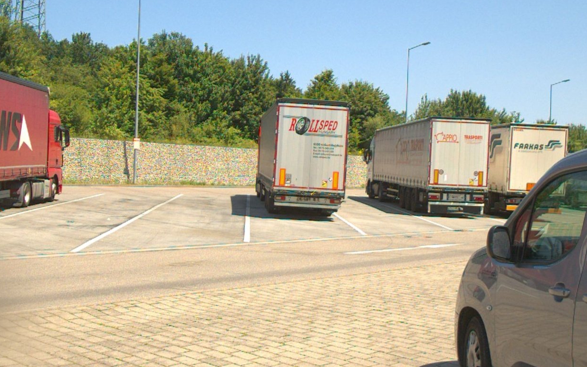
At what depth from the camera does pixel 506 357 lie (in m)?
4.95

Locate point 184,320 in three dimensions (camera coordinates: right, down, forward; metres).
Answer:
(-1.06, 1.27, 7.43)

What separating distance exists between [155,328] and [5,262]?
24.5 ft

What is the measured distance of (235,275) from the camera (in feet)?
39.0

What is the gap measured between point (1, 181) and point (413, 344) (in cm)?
1871

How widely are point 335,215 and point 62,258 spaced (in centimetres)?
1682

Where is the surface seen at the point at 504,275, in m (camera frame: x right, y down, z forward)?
(1.34, 0.56, 4.96)

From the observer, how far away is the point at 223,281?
37.0 ft

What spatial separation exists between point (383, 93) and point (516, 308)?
7016 cm

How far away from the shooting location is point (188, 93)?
55.9 meters

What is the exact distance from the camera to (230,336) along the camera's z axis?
22.4 feet

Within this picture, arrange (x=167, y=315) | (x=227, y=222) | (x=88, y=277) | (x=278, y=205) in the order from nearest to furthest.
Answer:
(x=167, y=315)
(x=88, y=277)
(x=227, y=222)
(x=278, y=205)

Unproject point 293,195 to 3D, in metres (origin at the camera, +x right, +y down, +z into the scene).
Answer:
(0.00, 0.40, 27.84)

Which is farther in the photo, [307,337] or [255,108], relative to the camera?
[255,108]

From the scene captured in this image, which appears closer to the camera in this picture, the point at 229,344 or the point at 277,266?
the point at 229,344

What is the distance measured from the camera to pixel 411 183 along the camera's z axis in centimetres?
3559

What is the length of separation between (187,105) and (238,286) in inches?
1867

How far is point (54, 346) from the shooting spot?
6.22 meters

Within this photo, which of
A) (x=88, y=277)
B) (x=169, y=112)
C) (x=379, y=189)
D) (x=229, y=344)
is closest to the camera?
(x=229, y=344)

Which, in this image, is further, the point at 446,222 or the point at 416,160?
the point at 416,160

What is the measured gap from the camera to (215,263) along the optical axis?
1376 cm

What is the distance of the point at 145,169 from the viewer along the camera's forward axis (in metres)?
49.0

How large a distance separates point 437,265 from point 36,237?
939 cm
